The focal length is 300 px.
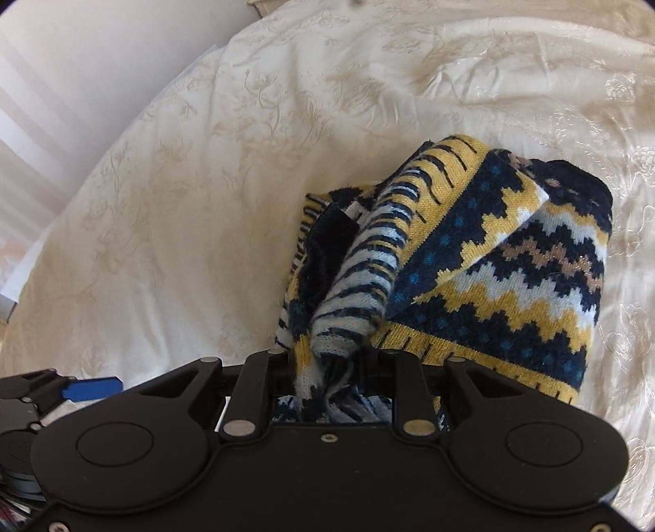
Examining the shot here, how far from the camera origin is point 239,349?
22.3cm

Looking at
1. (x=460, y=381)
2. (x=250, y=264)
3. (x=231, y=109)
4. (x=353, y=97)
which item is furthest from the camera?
(x=231, y=109)

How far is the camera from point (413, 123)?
250mm

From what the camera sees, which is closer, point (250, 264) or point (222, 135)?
point (250, 264)

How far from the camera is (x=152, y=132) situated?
372 mm

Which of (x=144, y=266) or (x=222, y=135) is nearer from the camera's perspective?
(x=144, y=266)

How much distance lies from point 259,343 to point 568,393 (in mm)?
205

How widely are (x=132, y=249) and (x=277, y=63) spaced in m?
0.344

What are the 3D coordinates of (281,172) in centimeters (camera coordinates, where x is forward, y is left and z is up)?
(28.1, 4.8, 9.3)

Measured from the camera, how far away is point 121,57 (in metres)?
0.767

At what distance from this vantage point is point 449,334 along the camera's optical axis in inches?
5.77

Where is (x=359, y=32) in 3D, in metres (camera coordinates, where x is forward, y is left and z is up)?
(0.397, -0.048, 0.395)

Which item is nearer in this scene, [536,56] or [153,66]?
[536,56]

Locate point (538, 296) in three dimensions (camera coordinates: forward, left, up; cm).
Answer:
(13.1, -10.8, -1.4)

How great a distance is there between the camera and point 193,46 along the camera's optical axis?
102.1 centimetres

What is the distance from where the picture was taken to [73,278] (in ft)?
0.985

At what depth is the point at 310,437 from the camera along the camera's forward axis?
5.5 centimetres

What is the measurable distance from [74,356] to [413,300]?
36.9 centimetres

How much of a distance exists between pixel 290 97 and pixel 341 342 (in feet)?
1.121

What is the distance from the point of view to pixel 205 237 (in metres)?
0.269

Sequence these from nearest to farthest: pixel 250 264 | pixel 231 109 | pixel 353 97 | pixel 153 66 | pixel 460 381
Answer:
pixel 460 381 < pixel 250 264 < pixel 353 97 < pixel 231 109 < pixel 153 66

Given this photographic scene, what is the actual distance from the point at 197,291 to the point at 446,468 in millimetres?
249

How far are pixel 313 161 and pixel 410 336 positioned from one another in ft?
0.619
